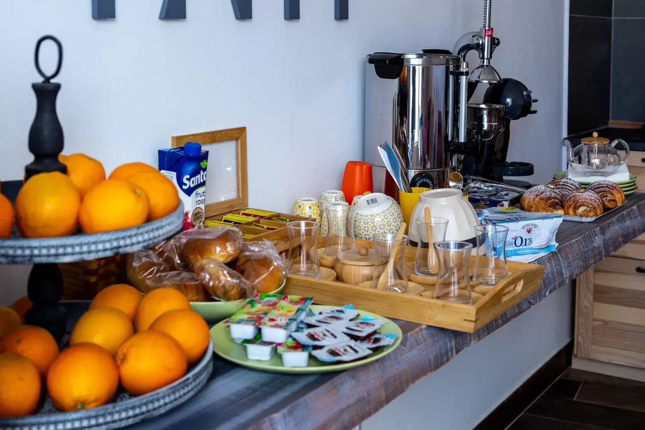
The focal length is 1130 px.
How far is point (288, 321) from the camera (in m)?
1.493
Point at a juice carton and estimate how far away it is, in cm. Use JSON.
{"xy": [187, 179], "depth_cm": 179.9}
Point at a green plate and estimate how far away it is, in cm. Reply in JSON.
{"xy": [276, 361], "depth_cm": 146.6}
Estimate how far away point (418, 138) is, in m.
2.230
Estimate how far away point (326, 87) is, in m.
2.224
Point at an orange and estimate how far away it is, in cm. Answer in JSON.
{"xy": [82, 378], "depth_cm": 129.0}
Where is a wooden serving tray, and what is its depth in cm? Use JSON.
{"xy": [423, 304], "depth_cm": 163.7}
